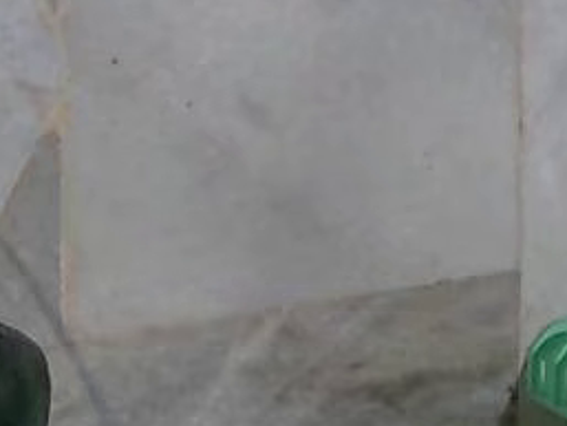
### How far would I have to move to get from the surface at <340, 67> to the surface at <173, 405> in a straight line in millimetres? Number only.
278

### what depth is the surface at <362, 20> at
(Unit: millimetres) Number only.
677

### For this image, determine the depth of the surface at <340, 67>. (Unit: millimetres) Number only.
675

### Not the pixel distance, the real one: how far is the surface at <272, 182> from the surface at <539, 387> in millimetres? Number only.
282

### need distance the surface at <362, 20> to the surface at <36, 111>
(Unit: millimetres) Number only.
246

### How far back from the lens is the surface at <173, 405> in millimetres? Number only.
651

